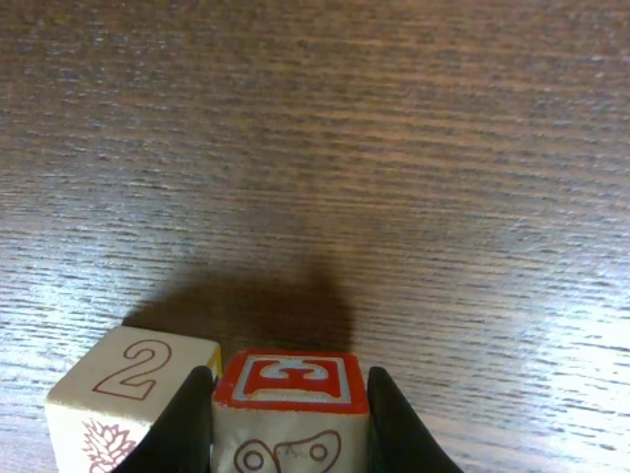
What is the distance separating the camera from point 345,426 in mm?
74

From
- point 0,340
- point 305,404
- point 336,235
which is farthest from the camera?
point 0,340

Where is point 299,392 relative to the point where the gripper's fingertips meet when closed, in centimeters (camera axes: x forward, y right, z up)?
(-1.4, 0.3, 0.5)

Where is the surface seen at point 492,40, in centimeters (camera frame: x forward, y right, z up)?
(7.9, 3.2, 3.6)

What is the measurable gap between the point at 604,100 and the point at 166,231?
95 mm

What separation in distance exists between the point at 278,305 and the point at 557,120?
0.071m

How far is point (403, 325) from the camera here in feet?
0.337

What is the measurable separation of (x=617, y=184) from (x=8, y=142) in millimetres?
135

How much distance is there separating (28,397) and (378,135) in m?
0.137

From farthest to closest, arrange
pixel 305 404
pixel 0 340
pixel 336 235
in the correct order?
pixel 0 340
pixel 336 235
pixel 305 404

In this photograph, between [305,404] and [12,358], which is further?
[12,358]

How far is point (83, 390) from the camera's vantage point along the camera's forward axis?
91 millimetres

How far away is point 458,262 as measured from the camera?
95mm

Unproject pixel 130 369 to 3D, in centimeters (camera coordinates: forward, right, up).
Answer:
(9.9, -4.4, -3.2)

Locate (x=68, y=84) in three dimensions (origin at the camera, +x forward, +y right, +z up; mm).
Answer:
(92, -56, 34)

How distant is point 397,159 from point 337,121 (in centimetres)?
1.4

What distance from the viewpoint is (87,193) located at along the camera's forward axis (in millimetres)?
102

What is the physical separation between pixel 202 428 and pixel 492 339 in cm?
6.7

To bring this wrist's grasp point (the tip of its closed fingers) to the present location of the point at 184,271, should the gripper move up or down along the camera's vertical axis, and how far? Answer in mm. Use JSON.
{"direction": "up", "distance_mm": 26}

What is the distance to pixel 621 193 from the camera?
3.37 inches

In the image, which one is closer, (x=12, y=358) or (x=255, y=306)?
(x=255, y=306)

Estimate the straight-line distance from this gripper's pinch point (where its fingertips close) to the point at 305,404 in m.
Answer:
0.019

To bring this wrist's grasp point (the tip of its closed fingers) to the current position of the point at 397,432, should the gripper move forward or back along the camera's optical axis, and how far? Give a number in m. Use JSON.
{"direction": "back", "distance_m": 0.026}

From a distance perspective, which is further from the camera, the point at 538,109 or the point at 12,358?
the point at 12,358

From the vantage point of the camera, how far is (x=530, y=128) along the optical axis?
3.28 inches

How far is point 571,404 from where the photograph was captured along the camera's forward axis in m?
0.104

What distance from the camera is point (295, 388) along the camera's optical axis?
82 millimetres
